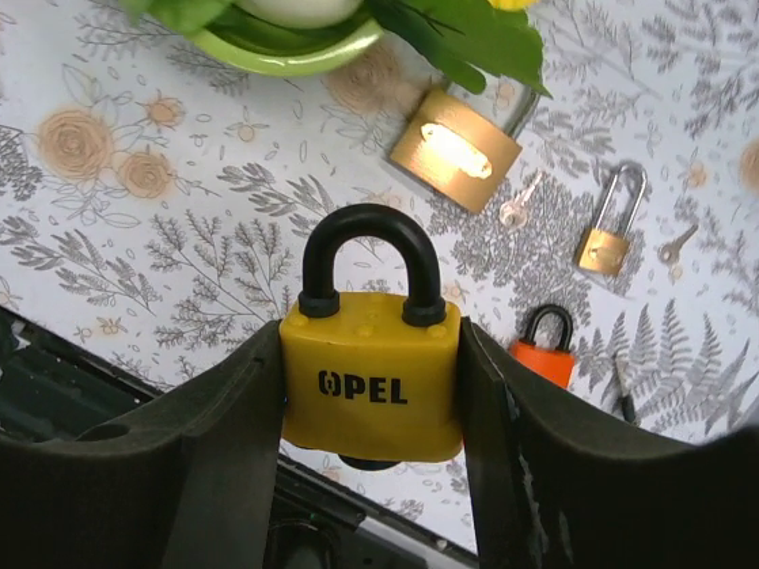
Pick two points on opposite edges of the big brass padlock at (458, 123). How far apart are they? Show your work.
Physical size ≈ 6.5 cm
Edge pixels: (423, 102), (515, 159)
Size in pixels = sqrt((515 - 423)^2 + (159 - 102)^2) = 108 px
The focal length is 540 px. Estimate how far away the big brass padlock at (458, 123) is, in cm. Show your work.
Depth = focal length * physical size / size in pixels = 540 * 6.5 / 108 = 32.5 cm
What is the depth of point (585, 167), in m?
0.343
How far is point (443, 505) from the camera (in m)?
0.382
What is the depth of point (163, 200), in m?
0.317
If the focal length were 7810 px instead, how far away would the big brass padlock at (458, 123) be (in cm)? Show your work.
Depth = focal length * physical size / size in pixels = 7810 * 6.5 / 108 = 470.0 cm
